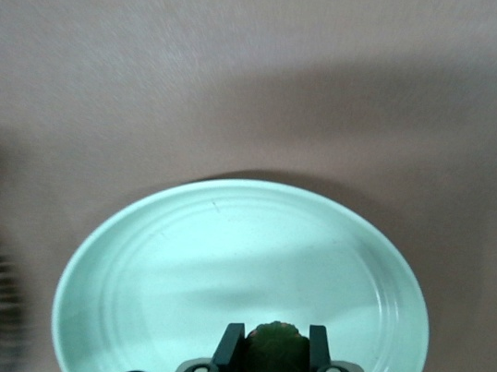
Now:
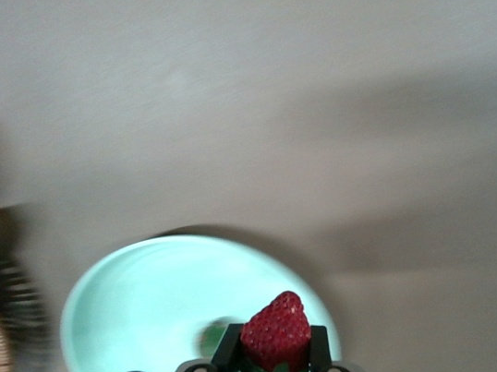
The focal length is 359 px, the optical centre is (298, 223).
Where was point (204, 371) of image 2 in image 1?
on the gripper
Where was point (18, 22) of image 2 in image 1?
out of view
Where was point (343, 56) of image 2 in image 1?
out of view
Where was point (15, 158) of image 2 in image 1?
out of view
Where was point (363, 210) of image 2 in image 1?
[477, 158]
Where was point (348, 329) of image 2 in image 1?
[429, 314]
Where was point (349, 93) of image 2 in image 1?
out of view
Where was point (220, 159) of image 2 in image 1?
[296, 74]
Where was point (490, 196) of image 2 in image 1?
out of view
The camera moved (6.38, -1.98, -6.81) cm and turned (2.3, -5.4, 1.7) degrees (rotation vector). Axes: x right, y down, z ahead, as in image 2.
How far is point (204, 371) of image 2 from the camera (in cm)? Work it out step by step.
Same point in image 1: it moves with the camera, so can't triangulate
Depth: about 11.7 cm
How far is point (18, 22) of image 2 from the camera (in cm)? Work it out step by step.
Same point in image 1: out of view, so can't triangulate
Depth: about 21.1 cm
